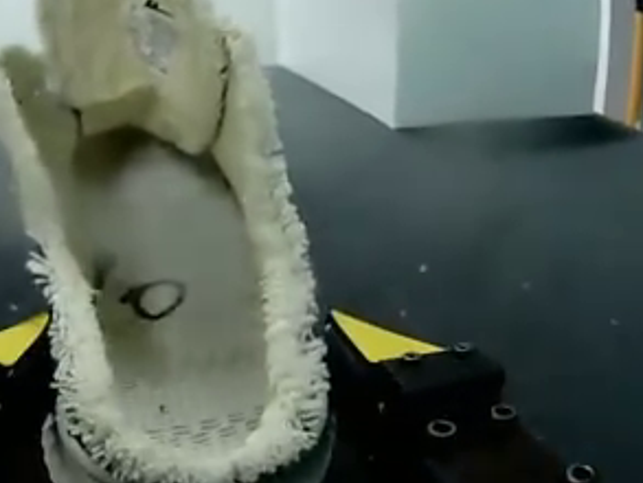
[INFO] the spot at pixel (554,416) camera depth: 130 mm
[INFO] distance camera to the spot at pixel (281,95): 490 mm
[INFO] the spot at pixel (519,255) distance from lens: 215 mm
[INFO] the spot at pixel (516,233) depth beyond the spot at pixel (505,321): 60 mm
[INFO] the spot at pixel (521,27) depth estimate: 387 mm
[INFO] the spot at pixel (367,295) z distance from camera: 187 mm
